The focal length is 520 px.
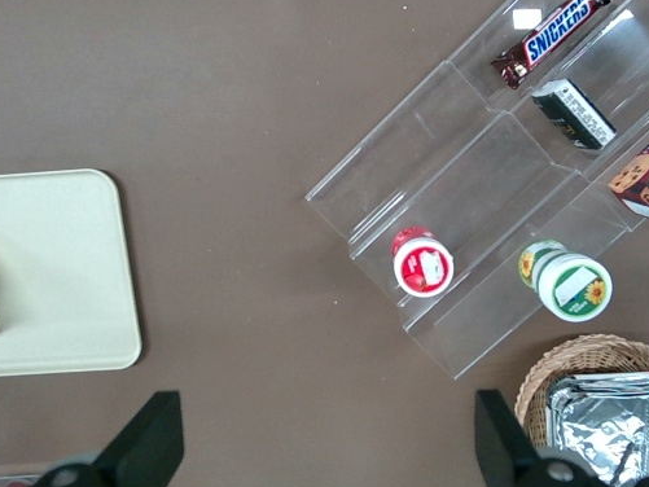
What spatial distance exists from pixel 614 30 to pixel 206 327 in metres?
0.59

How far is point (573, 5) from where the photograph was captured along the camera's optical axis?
18.03 inches

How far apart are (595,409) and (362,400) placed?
27.8cm

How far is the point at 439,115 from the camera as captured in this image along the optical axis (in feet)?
1.92

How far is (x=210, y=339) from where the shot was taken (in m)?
0.67

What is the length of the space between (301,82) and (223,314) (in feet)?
0.99

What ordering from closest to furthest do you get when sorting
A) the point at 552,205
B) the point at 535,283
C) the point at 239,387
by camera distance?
the point at 535,283
the point at 552,205
the point at 239,387

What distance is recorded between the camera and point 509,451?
0.11 metres

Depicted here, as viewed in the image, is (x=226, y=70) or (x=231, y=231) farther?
(x=231, y=231)

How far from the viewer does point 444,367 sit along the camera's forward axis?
64.7cm

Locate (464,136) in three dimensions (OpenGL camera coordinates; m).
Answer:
(0.164, 0.125, -0.586)

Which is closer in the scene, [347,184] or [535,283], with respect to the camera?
[535,283]

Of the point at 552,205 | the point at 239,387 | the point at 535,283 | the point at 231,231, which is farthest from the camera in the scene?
the point at 239,387

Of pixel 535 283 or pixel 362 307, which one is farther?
pixel 362 307

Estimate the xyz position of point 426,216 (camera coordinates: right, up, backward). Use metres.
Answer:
(0.123, 0.032, -0.612)

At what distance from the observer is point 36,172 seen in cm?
64.5

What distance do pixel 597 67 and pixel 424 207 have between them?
9.84 inches

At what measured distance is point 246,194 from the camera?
627 millimetres

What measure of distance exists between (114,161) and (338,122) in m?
0.27

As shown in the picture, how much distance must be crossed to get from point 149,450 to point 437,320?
0.52 meters

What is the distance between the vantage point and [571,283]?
1.211 ft

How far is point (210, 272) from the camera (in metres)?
0.65

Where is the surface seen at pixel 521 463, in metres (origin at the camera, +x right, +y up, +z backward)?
(0.040, -0.044, -0.104)
